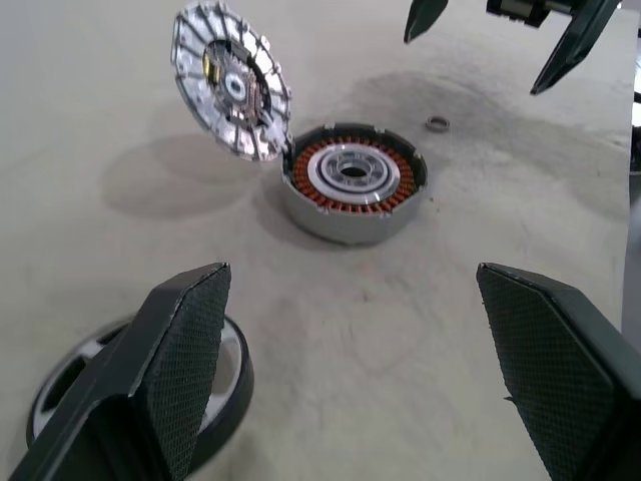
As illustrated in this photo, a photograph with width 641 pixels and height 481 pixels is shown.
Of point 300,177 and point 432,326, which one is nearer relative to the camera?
point 432,326

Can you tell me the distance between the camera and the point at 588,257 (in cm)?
23.9

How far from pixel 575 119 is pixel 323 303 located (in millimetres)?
309

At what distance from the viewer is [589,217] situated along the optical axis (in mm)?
263

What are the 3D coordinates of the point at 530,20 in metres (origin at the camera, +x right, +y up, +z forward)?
(0.135, 0.140, 0.242)

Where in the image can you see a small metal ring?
[437, 123]

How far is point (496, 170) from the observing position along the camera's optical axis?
0.29m

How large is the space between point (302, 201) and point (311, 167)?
0.04m

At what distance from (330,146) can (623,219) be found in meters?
0.21

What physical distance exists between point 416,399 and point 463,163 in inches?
7.39

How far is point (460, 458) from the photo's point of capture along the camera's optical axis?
0.16 meters

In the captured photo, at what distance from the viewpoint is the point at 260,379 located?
178mm

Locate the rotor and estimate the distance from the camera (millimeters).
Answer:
(238,373), 156 millimeters

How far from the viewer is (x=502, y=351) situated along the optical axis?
90mm

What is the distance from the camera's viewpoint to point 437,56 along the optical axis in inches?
16.38

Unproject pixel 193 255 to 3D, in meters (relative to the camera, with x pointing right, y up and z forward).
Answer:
(-0.069, -0.007, 0.223)

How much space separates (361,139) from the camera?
272 mm

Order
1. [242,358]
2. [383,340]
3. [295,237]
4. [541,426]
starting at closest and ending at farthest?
[541,426]
[242,358]
[383,340]
[295,237]

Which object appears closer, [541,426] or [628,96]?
[541,426]
